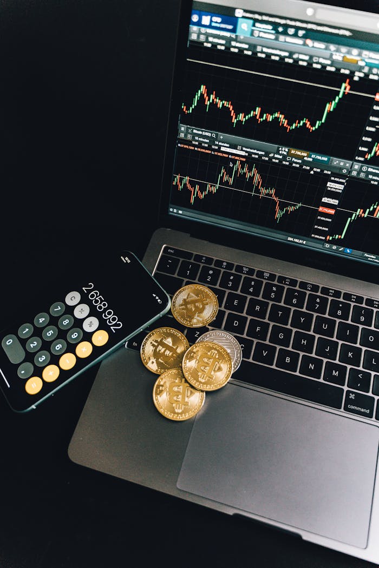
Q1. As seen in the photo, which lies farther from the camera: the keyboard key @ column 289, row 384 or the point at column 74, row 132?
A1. The point at column 74, row 132.

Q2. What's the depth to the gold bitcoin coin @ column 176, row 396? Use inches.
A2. About 19.2in.

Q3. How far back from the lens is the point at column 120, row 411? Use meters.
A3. About 0.485m.

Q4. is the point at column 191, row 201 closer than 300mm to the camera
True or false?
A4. False.

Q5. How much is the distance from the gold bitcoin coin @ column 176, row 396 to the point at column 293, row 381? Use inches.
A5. About 3.6in.

